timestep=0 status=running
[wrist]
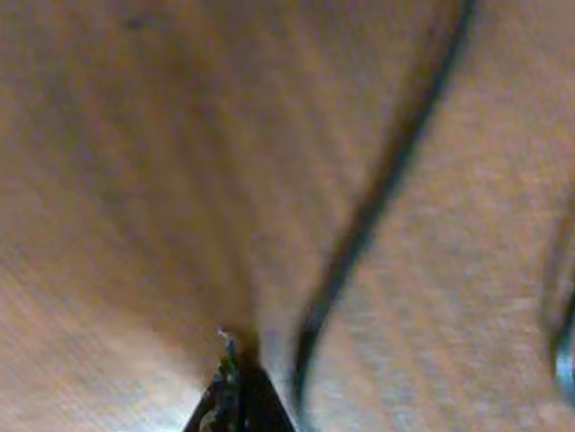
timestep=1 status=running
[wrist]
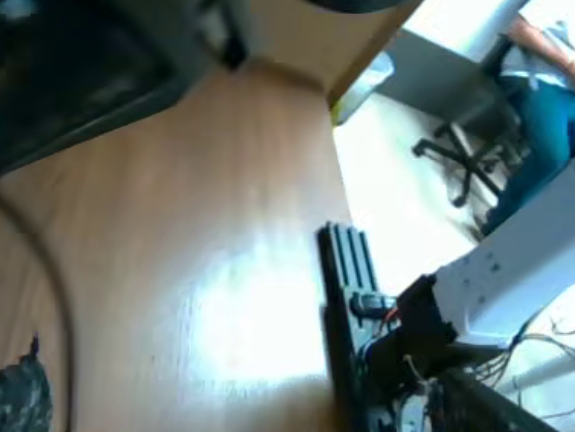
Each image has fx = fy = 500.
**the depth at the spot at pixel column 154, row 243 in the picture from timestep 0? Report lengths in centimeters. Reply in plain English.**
Maybe 8.9 centimetres.

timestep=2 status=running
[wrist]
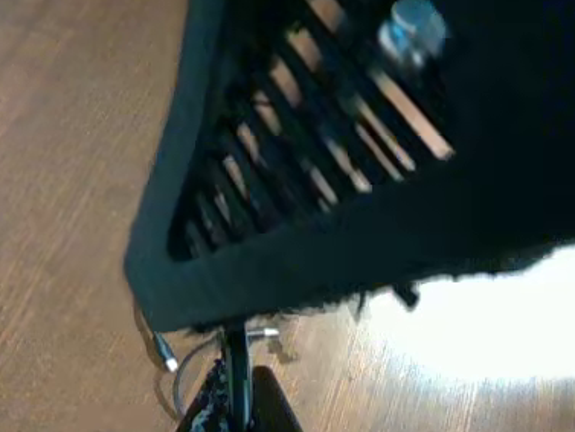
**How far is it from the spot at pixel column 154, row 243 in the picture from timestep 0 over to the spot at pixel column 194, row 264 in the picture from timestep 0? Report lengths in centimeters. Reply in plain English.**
Around 0.8 centimetres, point to point.

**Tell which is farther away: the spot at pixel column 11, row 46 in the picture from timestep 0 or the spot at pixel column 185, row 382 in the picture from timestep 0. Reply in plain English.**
The spot at pixel column 185, row 382 in the picture from timestep 0, by depth.

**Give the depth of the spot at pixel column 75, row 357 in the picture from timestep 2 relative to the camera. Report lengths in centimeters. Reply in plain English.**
It's 36.1 centimetres away.

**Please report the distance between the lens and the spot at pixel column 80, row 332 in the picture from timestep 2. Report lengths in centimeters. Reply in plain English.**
I'd say 36.9 centimetres.

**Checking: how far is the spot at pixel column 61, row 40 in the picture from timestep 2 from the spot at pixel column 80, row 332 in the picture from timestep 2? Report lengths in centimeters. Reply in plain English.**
approx 28.7 centimetres

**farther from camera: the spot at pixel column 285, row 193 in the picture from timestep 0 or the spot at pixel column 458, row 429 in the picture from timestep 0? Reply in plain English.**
The spot at pixel column 458, row 429 in the picture from timestep 0 is further away.

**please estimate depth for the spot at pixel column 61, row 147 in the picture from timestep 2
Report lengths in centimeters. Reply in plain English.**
Depth: 42.5 centimetres.

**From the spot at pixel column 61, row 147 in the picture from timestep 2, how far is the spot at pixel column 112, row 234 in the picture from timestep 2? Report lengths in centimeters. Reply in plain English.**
9.6 centimetres

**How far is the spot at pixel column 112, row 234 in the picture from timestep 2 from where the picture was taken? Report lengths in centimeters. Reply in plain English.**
Its depth is about 40.3 centimetres.

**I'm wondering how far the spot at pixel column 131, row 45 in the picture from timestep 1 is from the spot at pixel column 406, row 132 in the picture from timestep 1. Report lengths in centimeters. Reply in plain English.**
Best guess: 282.0 centimetres.

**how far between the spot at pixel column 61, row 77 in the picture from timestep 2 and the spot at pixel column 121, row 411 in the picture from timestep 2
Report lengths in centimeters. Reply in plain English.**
About 30.6 centimetres apart.

